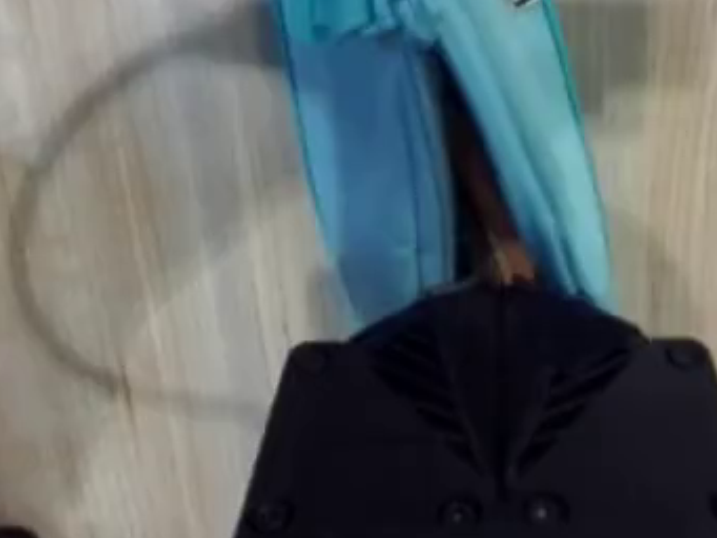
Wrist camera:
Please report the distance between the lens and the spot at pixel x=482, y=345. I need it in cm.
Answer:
16.9 cm.
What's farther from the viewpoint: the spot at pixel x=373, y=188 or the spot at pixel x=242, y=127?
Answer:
The spot at pixel x=242, y=127.
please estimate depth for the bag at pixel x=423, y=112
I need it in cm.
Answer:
20.3 cm.
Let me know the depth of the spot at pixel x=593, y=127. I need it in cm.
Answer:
26.1 cm.
